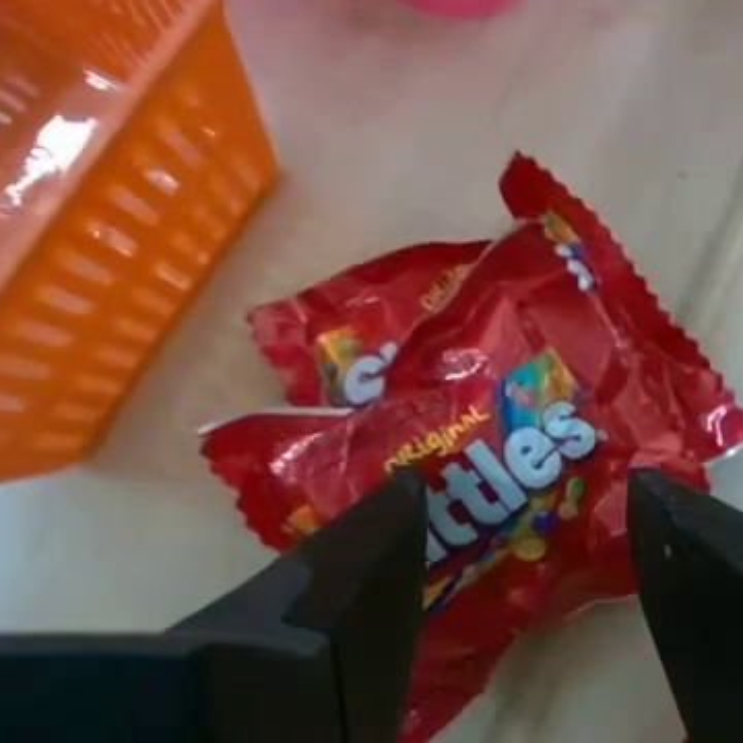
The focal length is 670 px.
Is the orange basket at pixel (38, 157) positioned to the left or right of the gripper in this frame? left
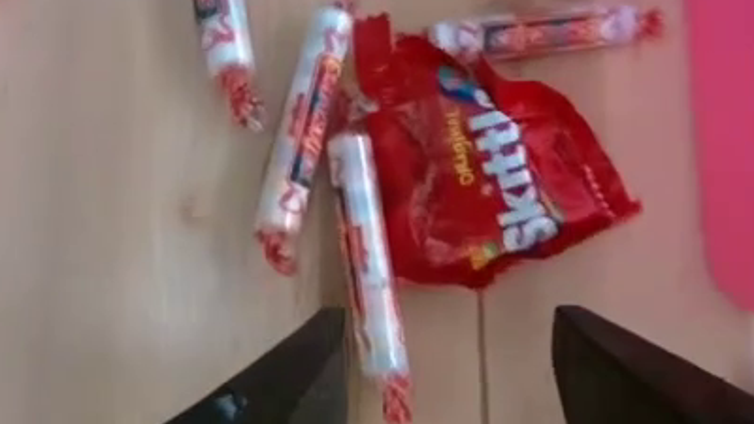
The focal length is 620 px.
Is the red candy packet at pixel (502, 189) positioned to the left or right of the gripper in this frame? right
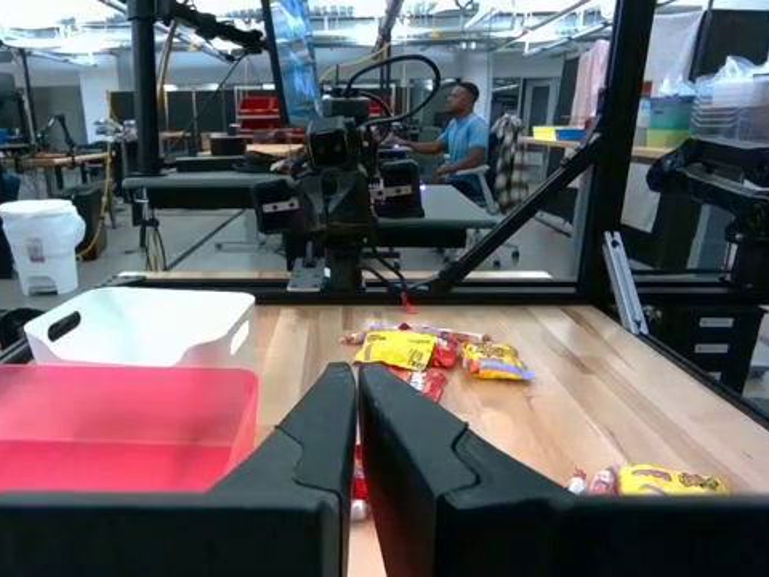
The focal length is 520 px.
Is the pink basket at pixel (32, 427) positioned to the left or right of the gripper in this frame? left
